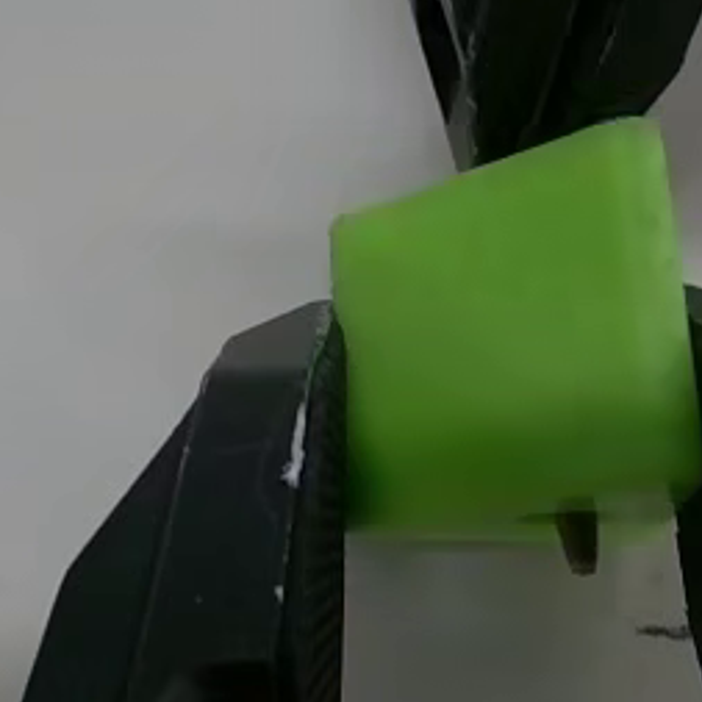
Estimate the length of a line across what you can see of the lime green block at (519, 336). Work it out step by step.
Actual size: about 2.6 cm
Opposite edges: (349, 355), (685, 318)
Size in the image = sqrt((685 - 349)^2 + (355 - 318)^2) = 338 px
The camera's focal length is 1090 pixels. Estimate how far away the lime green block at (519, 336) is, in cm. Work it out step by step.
Depth = focal length * actual size / size in the image = 1090 * 2.6 / 338 = 8.4 cm
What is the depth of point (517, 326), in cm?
8.1
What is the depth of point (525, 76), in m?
0.083
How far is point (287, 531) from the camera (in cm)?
6.4
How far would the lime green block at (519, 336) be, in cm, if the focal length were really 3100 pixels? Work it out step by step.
Depth = focal length * actual size / size in the image = 3100 * 2.6 / 338 = 23.8 cm
